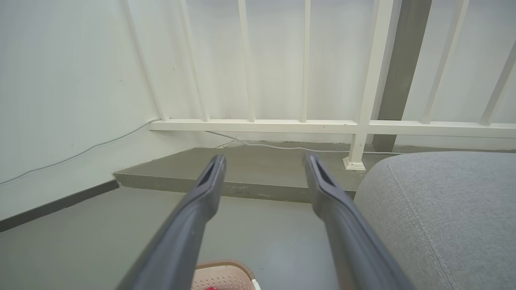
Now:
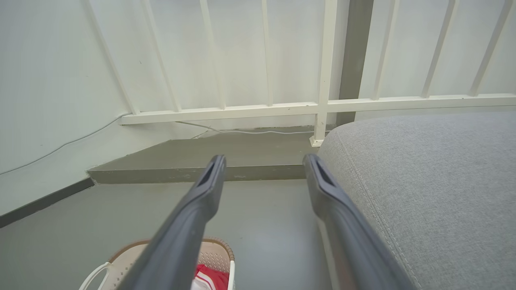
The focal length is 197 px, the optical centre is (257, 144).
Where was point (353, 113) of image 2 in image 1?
[395, 136]
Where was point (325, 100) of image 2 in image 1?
[366, 120]
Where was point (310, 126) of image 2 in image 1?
[343, 144]
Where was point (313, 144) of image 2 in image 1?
[347, 166]
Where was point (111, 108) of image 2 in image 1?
[142, 113]
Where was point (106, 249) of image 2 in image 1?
[122, 260]
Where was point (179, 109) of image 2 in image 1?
[208, 119]
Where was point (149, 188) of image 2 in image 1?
[170, 197]
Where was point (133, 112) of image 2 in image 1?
[162, 118]
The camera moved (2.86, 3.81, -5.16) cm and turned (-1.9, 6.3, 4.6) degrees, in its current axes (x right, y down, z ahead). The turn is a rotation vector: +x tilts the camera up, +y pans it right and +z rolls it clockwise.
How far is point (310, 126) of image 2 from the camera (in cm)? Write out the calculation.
Match in image 1: (343, 144)
Lens distortion: small
Corrected for the turn = (343, 144) rotated by (1.9, -6.3, -4.6) degrees = (318, 132)
Disparity in x = 318 − 310 = 8 px, too small to triangulate
Depth ≈ 102.6 cm
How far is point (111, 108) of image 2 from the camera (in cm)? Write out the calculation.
Match in image 1: (142, 113)
Lens distortion: small
Corrected for the turn = (142, 113) rotated by (1.9, -6.3, -4.6) degrees = (107, 115)
Disparity in y = 115 − 108 = 7 px, too small to triangulate
Depth ≈ 81.6 cm
